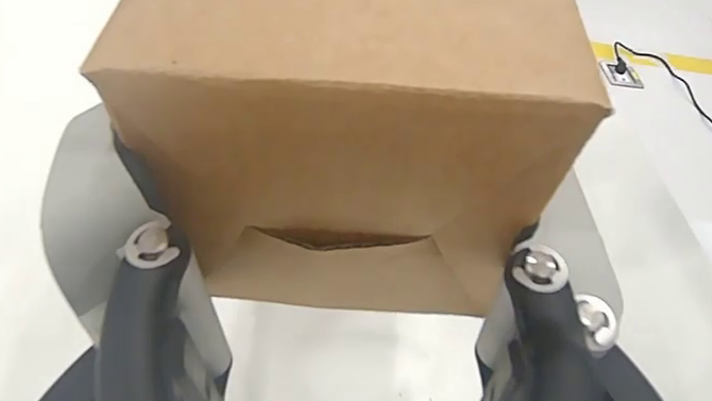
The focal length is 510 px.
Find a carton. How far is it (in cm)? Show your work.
Pixel: (346, 69)
Edges: (85, 60), (610, 107)
Size in the image = sqrt((610 - 85)^2 + (107 - 60)^2) = 527 px
True size ≈ 8.0 cm
Distance = focal length * true size / size in the image = 510 * 8.0 / 527 = 7.7 cm
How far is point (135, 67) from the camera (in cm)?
7.7
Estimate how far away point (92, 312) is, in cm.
8.8
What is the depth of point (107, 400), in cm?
6.8
